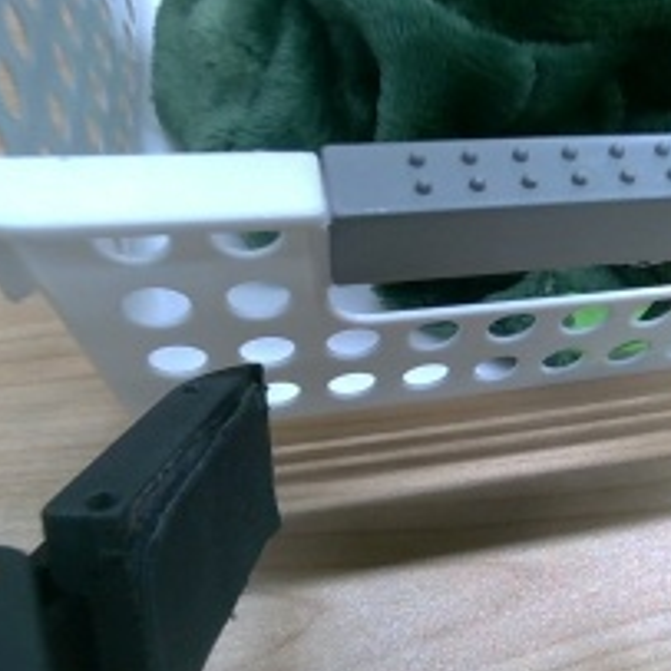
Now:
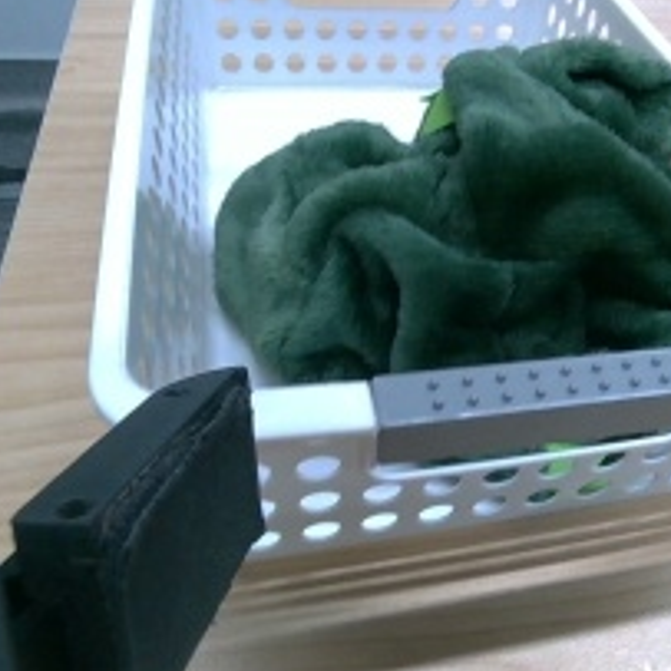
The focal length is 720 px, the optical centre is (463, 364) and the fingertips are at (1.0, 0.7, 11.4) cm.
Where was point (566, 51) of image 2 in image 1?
out of view
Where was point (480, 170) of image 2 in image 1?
out of view
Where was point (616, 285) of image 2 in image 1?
[667, 94]
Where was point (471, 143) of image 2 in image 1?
out of view
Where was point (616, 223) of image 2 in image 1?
out of view
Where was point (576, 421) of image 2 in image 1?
[628, 227]
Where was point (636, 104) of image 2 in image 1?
out of view
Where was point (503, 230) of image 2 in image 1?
out of view
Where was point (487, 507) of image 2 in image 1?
[492, 370]
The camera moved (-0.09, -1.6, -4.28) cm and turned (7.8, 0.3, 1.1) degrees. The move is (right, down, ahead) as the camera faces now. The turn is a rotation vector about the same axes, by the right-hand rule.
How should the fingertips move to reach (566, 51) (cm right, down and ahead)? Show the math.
In image 1: out of view, so can't triangulate
Depth ≈ 18.9 cm
Right of the camera = (x - centre x) * depth / focal length = (566 - 463) * 18.9 / 720 = 2.7 cm
Down from the camera = (y - centre y) * depth / focal length = (51 - 364) * 18.9 / 720 = -8.2 cm
From the fingertips = (right, down, depth) - fingertips = (2.7, -8.2, 18.9) - (1.0, 0.7, 11.4) = (1.7, -8.9, 7.5) cm
Would closing now pinch that exact spot? no
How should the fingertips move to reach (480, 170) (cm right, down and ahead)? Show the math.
In image 1: out of view, so can't triangulate
Depth ≈ 17.6 cm
Right of the camera = (x - centre x) * depth / focal length = (480 - 463) * 17.6 / 720 = 0.4 cm
Down from the camera = (y - centre y) * depth / focal length = (170 - 364) * 17.6 / 720 = -4.7 cm
From the fingertips = (right, down, depth) - fingertips = (0.4, -4.7, 17.6) - (1.0, 0.7, 11.4) = (-0.6, -5.4, 6.2) cm
Would closing now pinch that exact spot? no
